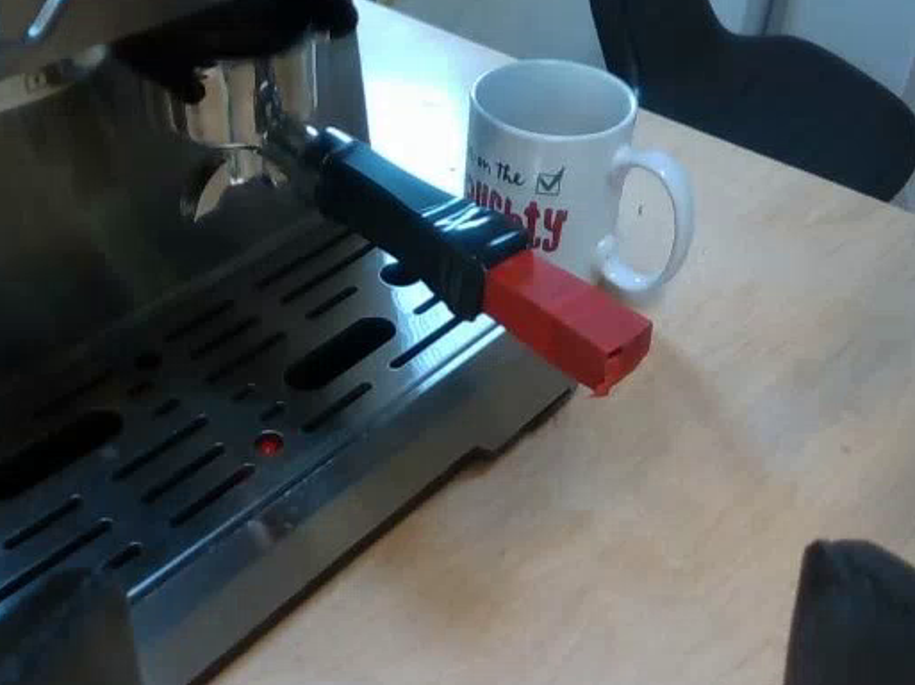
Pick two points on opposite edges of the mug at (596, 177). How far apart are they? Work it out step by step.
Physical size ≈ 13.0 cm
Edge pixels: (475, 85), (688, 248)
Size in pixels = √((688 − 475)² + (248 − 85)²) = 268 px
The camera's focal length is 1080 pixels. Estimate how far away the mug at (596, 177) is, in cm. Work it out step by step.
Distance = focal length × physical size / size in pixels = 1080 × 13.0 / 268 = 52.4 cm
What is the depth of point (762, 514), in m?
0.454
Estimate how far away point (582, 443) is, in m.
0.481
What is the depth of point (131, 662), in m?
0.120
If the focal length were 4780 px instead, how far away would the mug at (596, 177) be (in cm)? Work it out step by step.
Distance = focal length × physical size / size in pixels = 4780 × 13.0 / 268 = 231.9 cm
